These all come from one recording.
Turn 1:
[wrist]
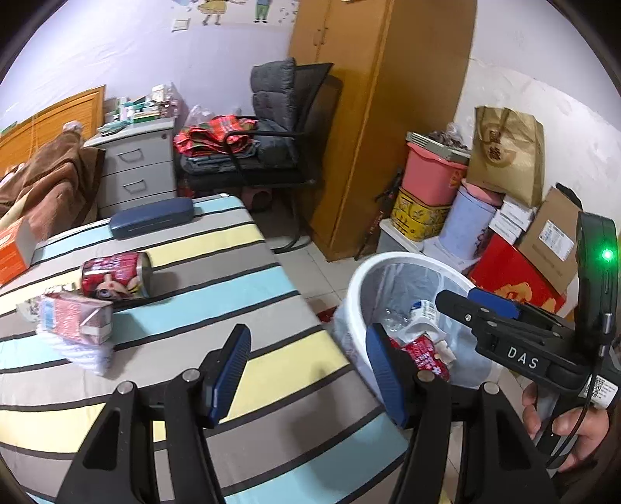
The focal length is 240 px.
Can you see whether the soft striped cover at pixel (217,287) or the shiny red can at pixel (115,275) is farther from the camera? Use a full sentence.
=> Looking at the soft striped cover at pixel (217,287) and the shiny red can at pixel (115,275), the one further back is the soft striped cover.
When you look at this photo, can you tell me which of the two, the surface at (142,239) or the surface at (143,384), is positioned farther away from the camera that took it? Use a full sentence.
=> In this photo, of the surface at (142,239) and the surface at (143,384), the more distant one is the surface at (142,239).
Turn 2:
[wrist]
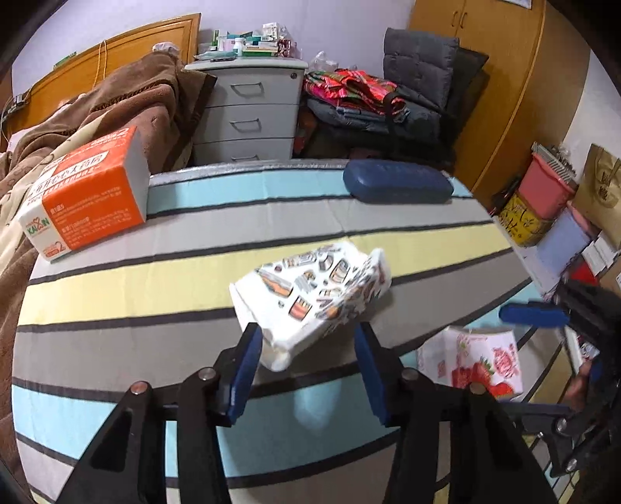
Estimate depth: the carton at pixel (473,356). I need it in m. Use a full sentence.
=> The carton at pixel (473,356) has a depth from the camera of 0.087 m.
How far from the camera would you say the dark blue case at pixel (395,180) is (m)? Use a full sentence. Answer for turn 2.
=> The dark blue case at pixel (395,180) is at a depth of 0.221 m.
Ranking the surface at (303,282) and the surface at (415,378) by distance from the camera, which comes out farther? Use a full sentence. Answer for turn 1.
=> Of the surface at (303,282) and the surface at (415,378), the more distant from the viewpoint is the surface at (303,282).
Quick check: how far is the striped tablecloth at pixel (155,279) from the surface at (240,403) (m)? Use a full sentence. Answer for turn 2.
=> The real-world distance between the striped tablecloth at pixel (155,279) and the surface at (240,403) is approximately 0.117 m.
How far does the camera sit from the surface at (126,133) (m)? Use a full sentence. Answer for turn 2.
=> Measured from the camera, the surface at (126,133) is 0.139 m away.
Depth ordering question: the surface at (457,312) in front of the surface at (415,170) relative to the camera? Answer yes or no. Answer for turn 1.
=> Yes
